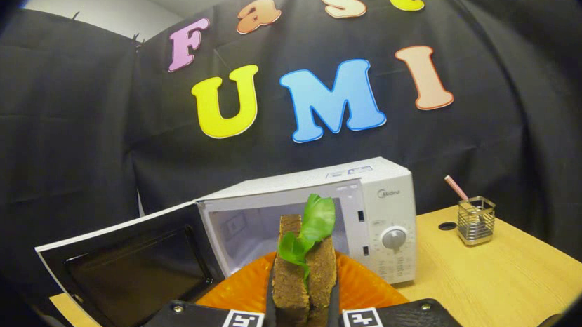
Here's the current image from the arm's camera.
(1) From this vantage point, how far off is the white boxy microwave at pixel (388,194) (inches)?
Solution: Roughly 12.3 in
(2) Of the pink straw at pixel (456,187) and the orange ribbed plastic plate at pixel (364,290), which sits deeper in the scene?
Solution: The pink straw
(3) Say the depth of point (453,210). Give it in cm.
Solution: Roughly 60.8 cm
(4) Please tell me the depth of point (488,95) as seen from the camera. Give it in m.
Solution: Roughly 0.572 m
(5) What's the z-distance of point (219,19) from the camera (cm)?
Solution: Roughly 90.4 cm
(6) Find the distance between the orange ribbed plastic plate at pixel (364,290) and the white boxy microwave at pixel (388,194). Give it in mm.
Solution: Roughly 255 mm
